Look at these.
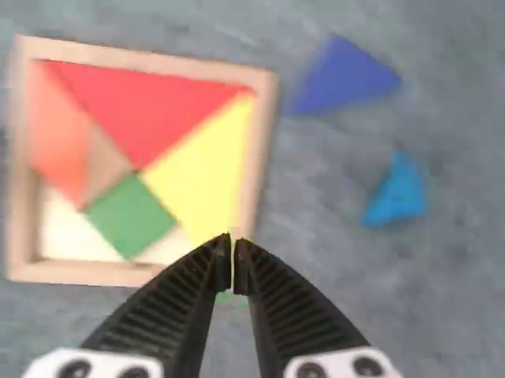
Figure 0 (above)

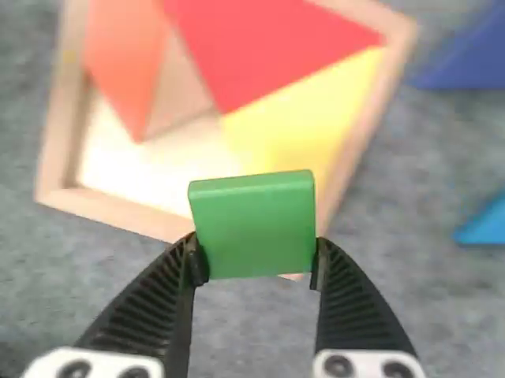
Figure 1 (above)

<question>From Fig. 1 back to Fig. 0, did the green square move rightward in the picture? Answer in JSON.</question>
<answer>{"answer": "no"}</answer>
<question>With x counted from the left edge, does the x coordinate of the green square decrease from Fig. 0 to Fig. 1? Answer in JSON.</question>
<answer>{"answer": "no"}</answer>
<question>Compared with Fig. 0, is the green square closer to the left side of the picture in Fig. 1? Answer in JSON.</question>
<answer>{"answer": "no"}</answer>
